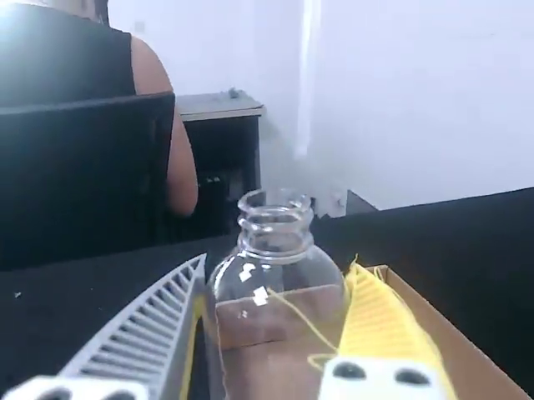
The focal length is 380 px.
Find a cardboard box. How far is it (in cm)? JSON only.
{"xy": [477, 379], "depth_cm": 23.0}
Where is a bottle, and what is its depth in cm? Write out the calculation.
Pixel: (277, 287)
Edge pixels: (207, 294), (345, 294)
Span in the image = 345 − 207 = 138 px
Real span ≈ 4.1 cm
Distance = focal length × real span / span in the image = 380 × 4.1 / 138 = 11.3 cm
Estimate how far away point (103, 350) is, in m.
0.08
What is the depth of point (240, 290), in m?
0.11
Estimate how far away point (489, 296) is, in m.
0.37
